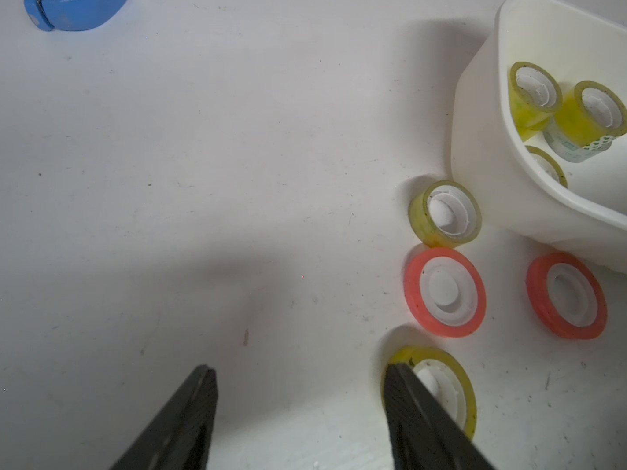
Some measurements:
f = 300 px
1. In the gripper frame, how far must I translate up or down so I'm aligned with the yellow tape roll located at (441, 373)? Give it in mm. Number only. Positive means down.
+61
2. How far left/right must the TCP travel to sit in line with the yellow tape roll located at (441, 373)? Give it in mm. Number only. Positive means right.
+76
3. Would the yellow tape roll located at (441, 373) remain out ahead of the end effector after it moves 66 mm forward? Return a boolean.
False
